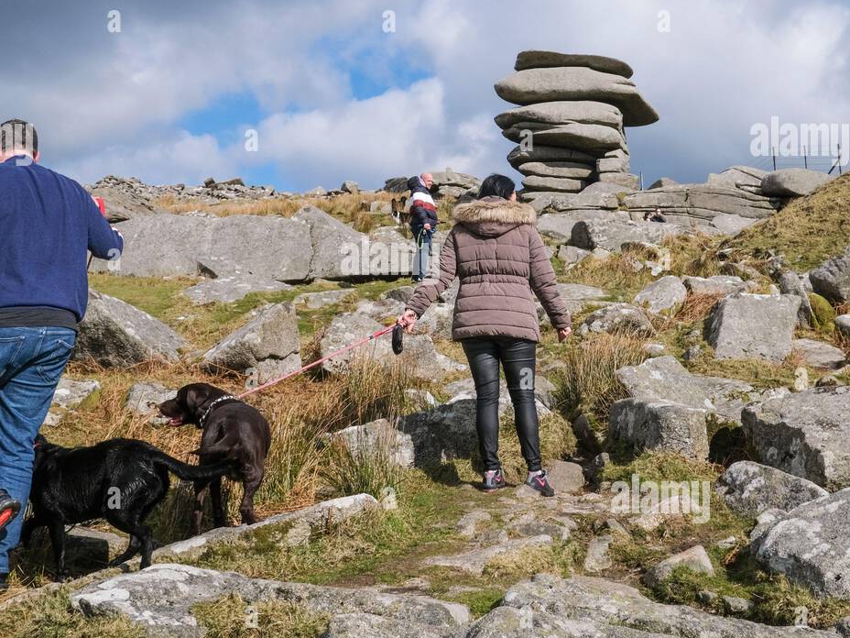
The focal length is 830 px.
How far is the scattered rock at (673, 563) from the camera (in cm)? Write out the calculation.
Opposite edges: (644, 579), (713, 565)
Real size ≈ 35.9 cm
Size in the image = √((713 - 644)² + (579 - 565)²) = 70 px
Depth = focal length × real size / size in the image = 830 × 35.9 / 70 = 425.7 cm
